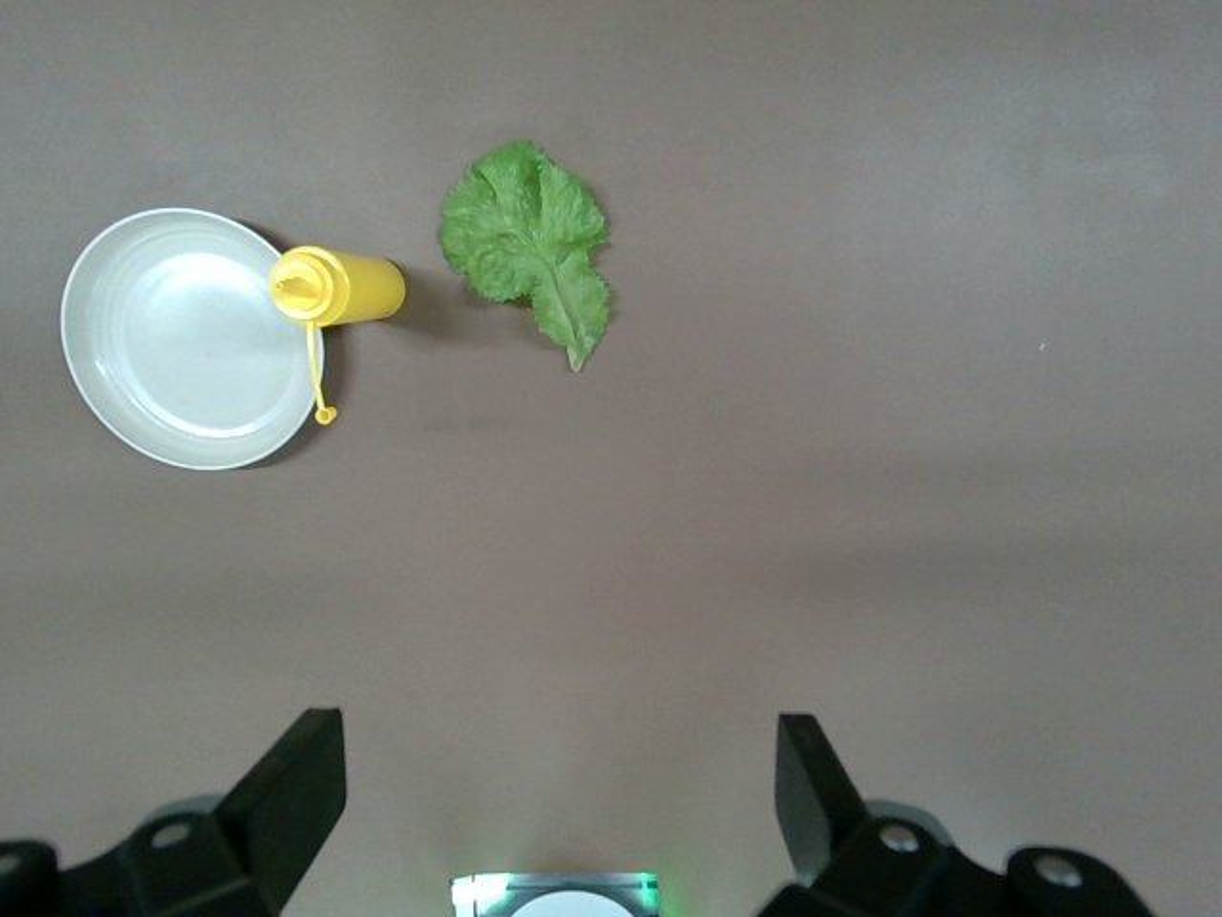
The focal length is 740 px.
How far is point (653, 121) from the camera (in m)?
0.552
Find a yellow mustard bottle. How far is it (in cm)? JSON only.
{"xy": [344, 287], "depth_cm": 45.0}
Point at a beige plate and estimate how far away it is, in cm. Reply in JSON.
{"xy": [172, 337], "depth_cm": 58.9}
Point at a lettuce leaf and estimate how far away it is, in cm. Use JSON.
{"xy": [531, 239], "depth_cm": 56.1}
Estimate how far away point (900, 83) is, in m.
0.543
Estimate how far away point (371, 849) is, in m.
0.712
